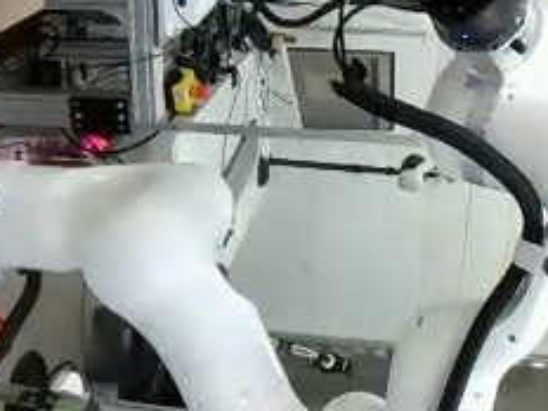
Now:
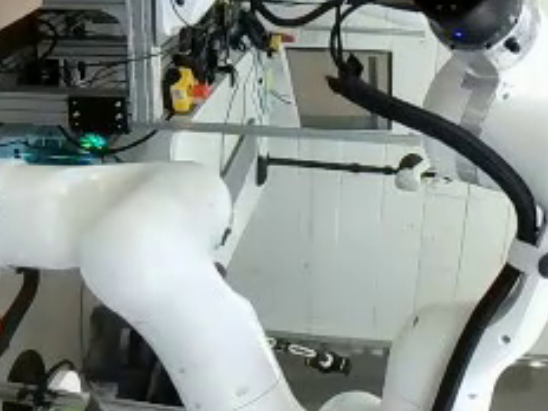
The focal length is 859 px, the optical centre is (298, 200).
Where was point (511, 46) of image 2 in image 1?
[517, 47]
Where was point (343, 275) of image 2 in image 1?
[345, 276]
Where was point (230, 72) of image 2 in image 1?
[232, 73]
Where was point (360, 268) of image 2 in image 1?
[361, 268]
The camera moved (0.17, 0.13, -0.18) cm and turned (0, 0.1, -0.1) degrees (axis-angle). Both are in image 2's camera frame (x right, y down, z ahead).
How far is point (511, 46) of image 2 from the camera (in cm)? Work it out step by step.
Match in image 1: (517, 47)
Lens distortion: too large to triangulate
Estimated depth ≈ 70.7 cm
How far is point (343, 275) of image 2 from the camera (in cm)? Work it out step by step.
Match in image 1: (345, 276)
Lens distortion: small
Corrected for the turn = (345, 276) rotated by (0, -0.1, 0.1) degrees = (343, 276)
Shift in y = 276 - 275 = 1 px, too small to triangulate
Estimated depth ≈ 408.7 cm
